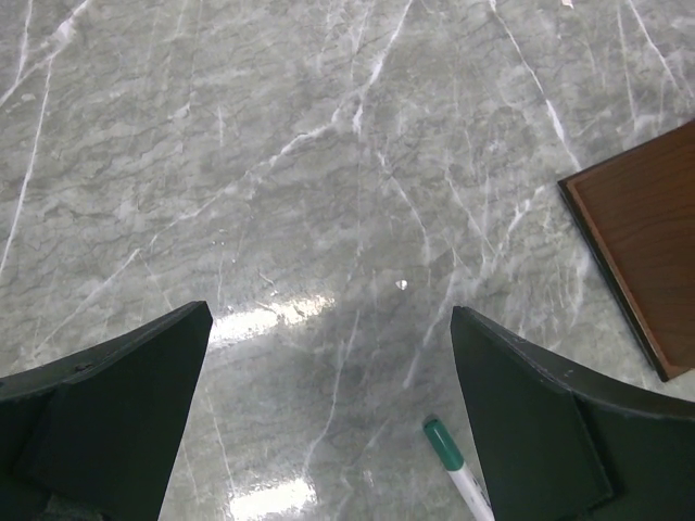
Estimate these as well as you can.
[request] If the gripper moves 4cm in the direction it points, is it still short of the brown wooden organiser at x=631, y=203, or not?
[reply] Yep.
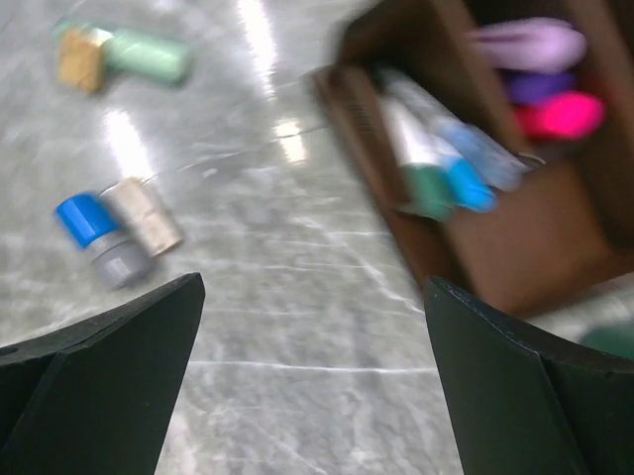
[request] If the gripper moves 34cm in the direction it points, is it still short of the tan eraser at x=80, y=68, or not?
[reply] Nope.
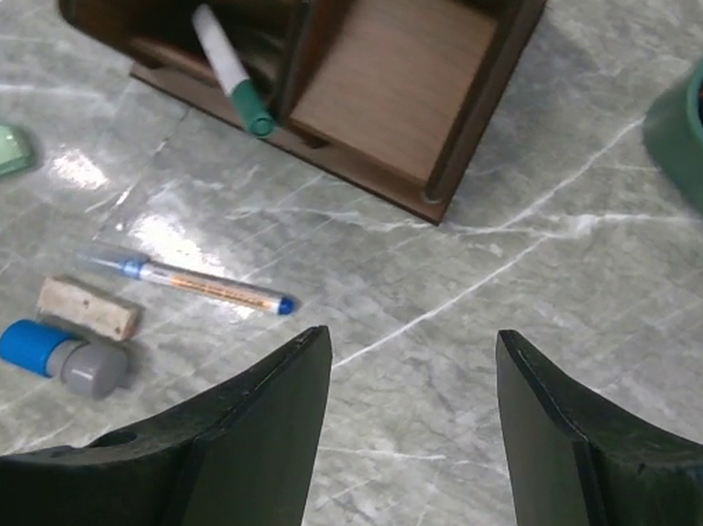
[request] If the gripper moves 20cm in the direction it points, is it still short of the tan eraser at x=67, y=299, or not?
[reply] Nope.
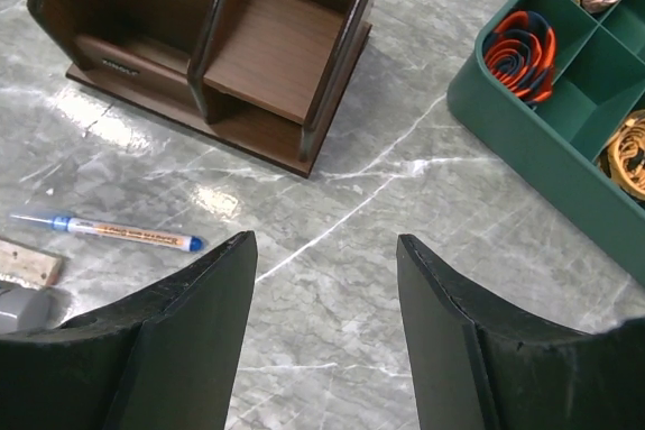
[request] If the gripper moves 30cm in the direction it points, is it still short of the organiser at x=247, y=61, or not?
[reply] Nope.
